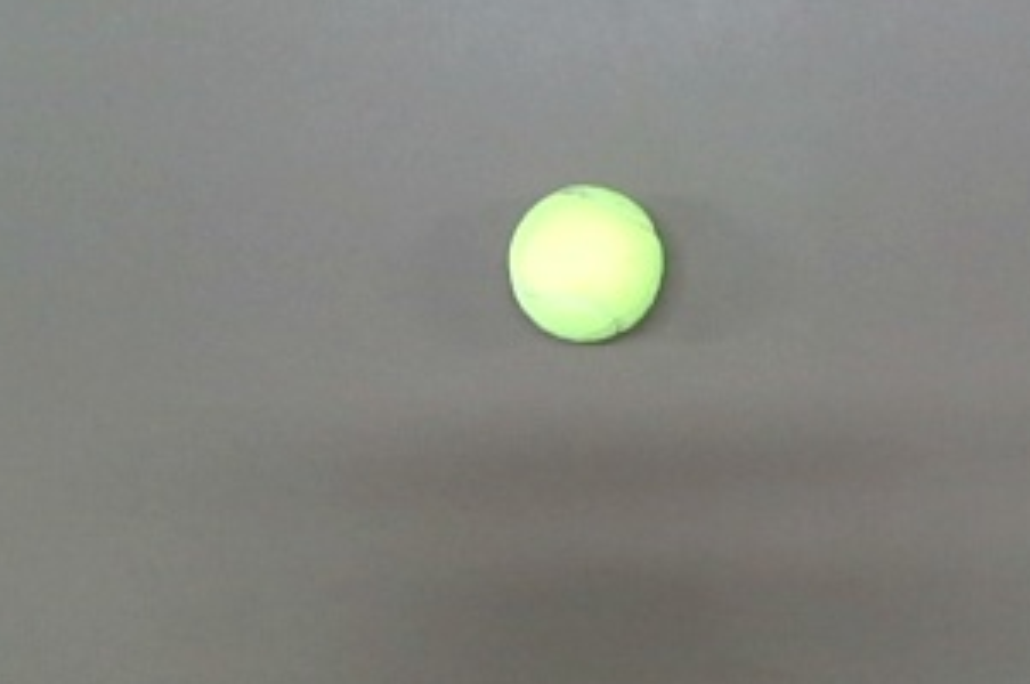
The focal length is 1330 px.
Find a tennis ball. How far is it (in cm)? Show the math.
Pixel: (586, 261)
Opposite edges: (586, 186), (586, 340)
Apparent span = 340 − 186 = 154 px
Actual span ≈ 6.5 cm
Depth = focal length × actual span / apparent span = 1330 × 6.5 / 154 = 56.1 cm
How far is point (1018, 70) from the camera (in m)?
0.596
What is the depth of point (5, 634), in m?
0.616
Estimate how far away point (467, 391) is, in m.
0.608
